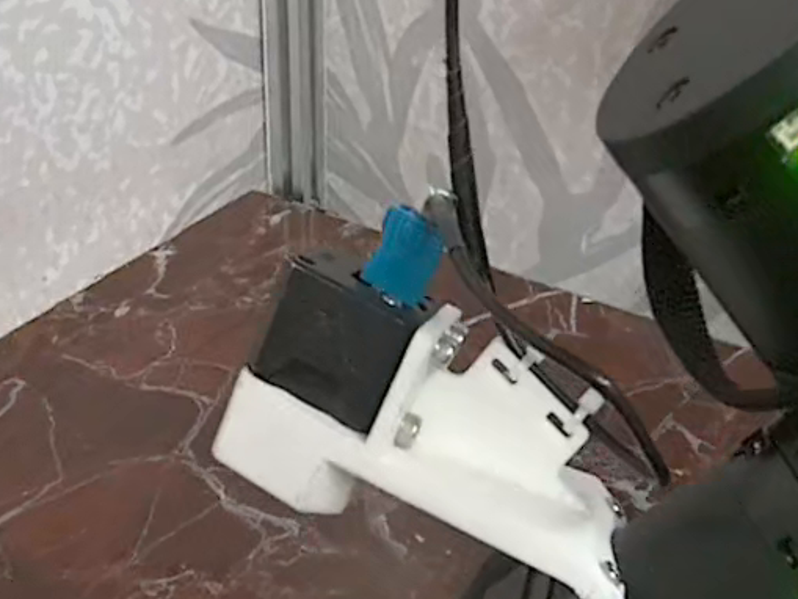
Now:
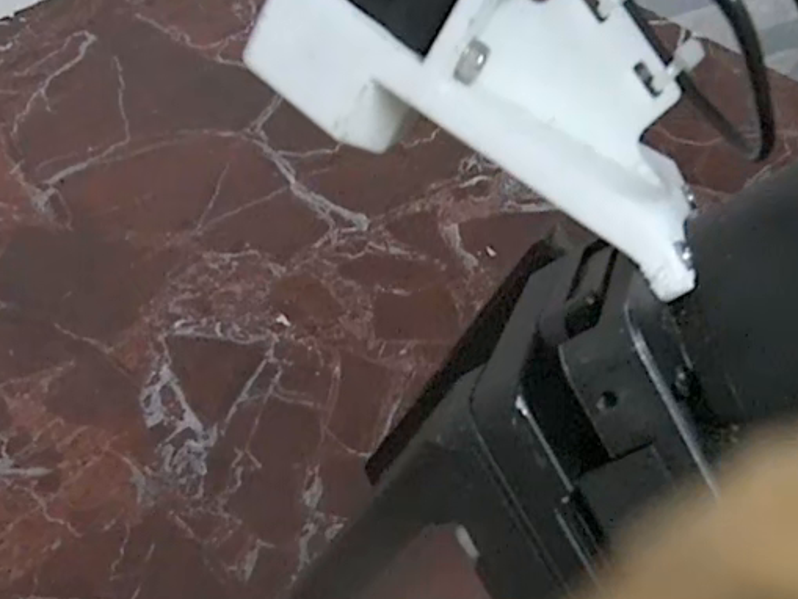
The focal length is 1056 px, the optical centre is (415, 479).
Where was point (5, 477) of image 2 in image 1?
out of view
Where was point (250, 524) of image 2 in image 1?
out of view
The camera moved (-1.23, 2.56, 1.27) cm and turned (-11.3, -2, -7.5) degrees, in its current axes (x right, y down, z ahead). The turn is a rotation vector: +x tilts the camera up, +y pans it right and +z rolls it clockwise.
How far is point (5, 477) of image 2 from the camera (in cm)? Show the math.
Same point in image 1: out of view, so can't triangulate
Depth ≈ 36.3 cm
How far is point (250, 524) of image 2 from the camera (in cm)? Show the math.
Same point in image 1: out of view, so can't triangulate
Depth ≈ 36.3 cm
